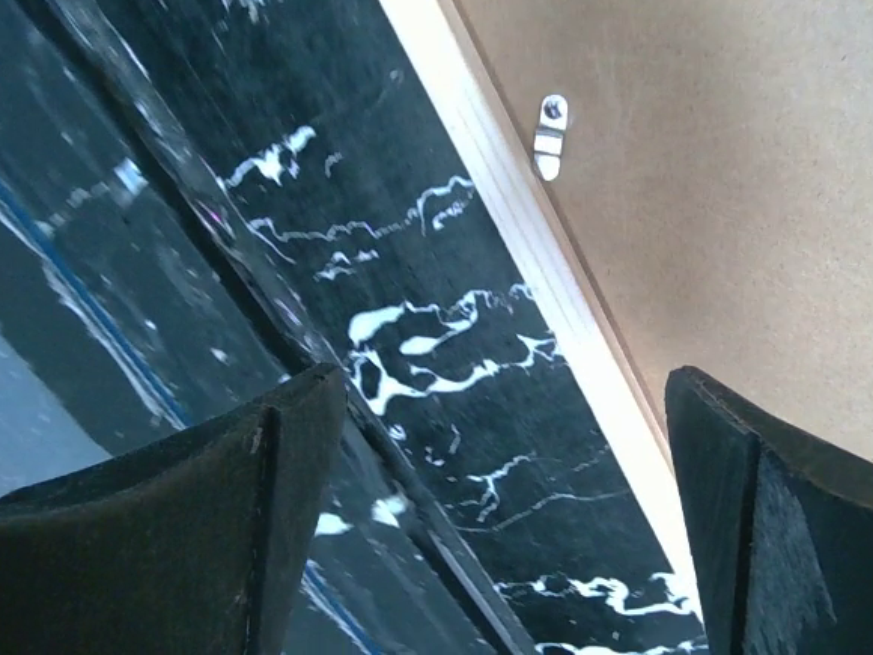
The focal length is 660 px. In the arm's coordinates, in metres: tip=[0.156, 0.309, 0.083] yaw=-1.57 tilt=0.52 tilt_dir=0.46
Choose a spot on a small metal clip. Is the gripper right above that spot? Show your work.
Small metal clip: pixel (554, 113)
Going straight down, the gripper lands at: (547, 296)
Offset right in the image ~ 0.000 m
Offset up in the image ~ 0.051 m
Image right, in the arm's axes = (cos(yaw), sin(yaw)) = (cos(-1.57), sin(-1.57)) = (0.001, -1.000)
Image up, in the arm's axes = (-sin(yaw), cos(yaw)) = (1.000, 0.001)
Move = offset right * image right + offset up * image up = 0.000 * (0.001, -1.000) + 0.051 * (1.000, 0.001) = (0.051, 0.000) m
Target = tip + move = (0.156, 0.309) + (0.051, 0.000) = (0.207, 0.309) m
Distance to move = sqrt(0.051**2 + 0.000**2) = 0.051 m
Lined up (within 0.02 m)? 0.051 >= 0.02, so no
